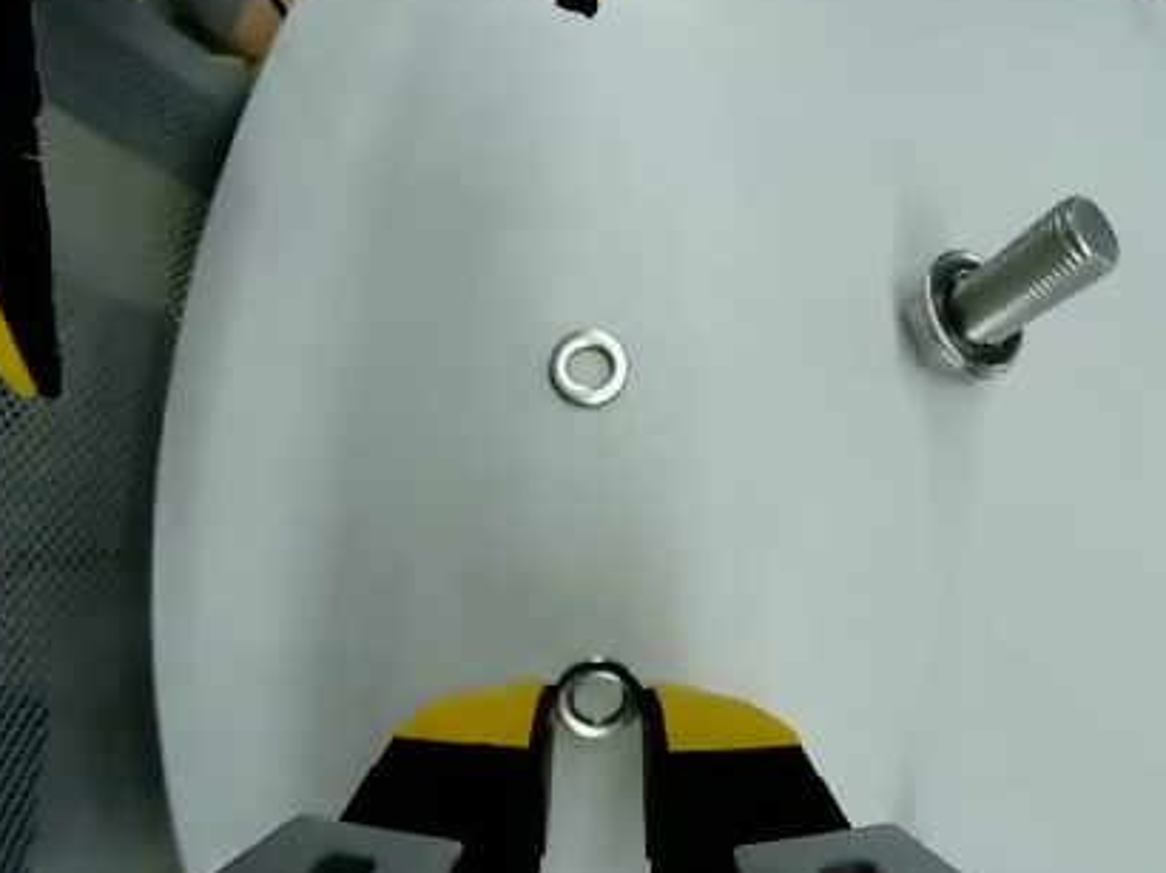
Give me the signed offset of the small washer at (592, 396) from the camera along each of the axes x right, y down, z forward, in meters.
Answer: 0.005, -0.007, 0.146
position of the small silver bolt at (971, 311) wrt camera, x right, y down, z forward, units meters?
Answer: 0.101, -0.029, 0.128
